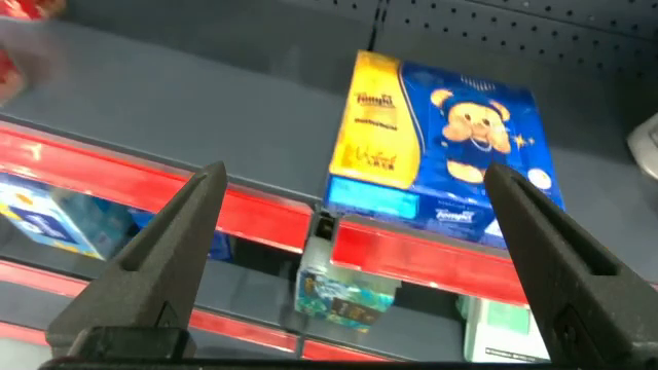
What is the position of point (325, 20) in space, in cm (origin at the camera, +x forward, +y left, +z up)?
(42.1, 0.5, 20.5)

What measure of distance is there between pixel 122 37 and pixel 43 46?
68mm

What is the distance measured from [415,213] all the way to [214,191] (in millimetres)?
154

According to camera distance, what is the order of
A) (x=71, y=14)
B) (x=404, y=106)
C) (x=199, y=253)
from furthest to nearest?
(x=71, y=14) > (x=404, y=106) > (x=199, y=253)

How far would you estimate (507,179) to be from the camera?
0.11 m

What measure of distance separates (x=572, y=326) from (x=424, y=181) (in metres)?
0.14

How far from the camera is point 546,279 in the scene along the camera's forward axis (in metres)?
0.09

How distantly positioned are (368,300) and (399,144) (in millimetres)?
304

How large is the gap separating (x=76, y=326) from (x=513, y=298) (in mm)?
292

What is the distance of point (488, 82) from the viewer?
29.8cm

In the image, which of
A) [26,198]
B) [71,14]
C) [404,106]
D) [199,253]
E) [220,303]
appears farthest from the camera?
[220,303]

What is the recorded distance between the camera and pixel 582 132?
35.6 centimetres

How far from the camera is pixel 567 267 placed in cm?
8.1

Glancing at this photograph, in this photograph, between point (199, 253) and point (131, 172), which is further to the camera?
point (131, 172)

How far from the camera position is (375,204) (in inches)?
9.06

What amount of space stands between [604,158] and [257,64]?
0.36m

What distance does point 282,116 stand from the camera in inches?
12.09

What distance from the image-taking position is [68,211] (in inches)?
19.87

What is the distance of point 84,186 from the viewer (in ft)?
0.89

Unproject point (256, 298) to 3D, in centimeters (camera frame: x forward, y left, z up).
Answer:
(61.5, 13.2, -20.6)

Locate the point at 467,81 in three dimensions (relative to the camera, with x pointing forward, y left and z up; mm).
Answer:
(292, -119, 89)

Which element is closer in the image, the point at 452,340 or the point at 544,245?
the point at 544,245

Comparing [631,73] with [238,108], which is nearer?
[238,108]
